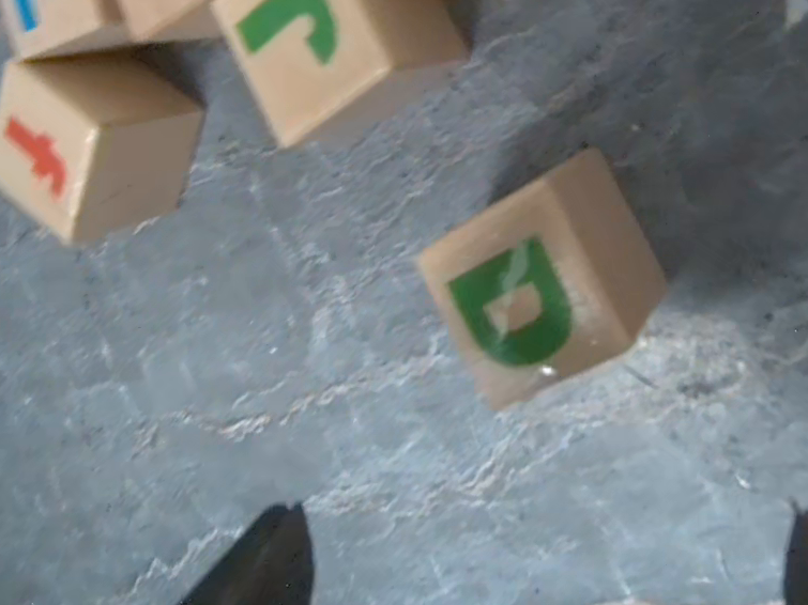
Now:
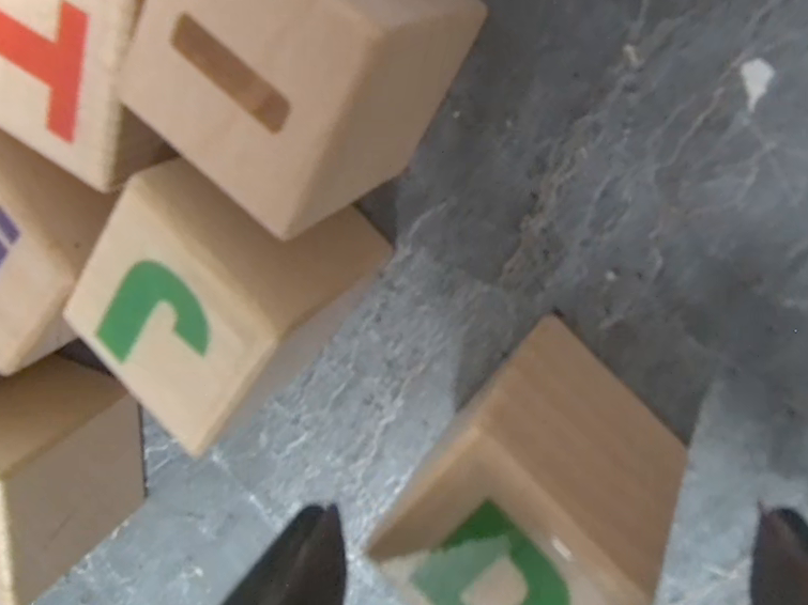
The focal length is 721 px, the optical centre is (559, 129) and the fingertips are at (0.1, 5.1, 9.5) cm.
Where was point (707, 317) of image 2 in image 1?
[699, 180]
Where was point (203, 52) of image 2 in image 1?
out of view
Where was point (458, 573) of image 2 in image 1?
[488, 289]
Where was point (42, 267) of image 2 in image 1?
out of view
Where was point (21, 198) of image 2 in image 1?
out of view
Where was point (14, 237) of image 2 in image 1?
out of view
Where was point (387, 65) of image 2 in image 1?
out of view
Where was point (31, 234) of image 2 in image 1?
out of view
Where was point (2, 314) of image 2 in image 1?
out of view
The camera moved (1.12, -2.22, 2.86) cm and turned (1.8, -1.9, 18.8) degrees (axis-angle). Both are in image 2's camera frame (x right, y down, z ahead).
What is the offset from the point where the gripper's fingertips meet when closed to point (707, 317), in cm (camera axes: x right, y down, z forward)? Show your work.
Same point in image 1: (699, 180)
Lens distortion: small
Without the rotation = (699, 180) rotated by (-1.8, 1.9, -18.8) degrees = (737, 151)
Shift in y = 151 - 317 = -166 px
Pixels from centre = 151 - 129 = 22 px
Depth = (focal length * move down - pixels from centre * move ahead) / shift = (721 * (-2.22) - 22 * 2.86) / (-166) = (-1600.62 - 62.92) / (-166) = -1663.54 / (-166) = 10.0 cm
Right of the camera ≈ 2.1 cm
Down from the camera ≈ 2.4 cm
From the fingertips = (right, down, depth) - fingertips = (2.1, 2.4, 10.0) - (0.1, 5.1, 9.5) = (2.0, -2.7, 0.5) cm
Is that point where the fingertips would close? no
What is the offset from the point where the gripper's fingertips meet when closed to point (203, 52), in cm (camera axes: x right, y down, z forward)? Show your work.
Same point in image 1: out of view, so can't triangulate
Depth by eye ≈ 8.6 cm
Right of the camera = (x - centre x) * depth / focal length = (203 - 559) * 8.6 / 721 = -4.2 cm
Down from the camera = (y - centre y) * depth / focal length = (52 - 129) * 8.6 / 721 = -0.9 cm
From the fingertips = (right, down, depth) - fingertips = (-4.2, -0.9, 8.6) - (0.1, 5.1, 9.5) = (-4.3, -6.0, -0.9) cm
Is that point where the fingertips would close? no
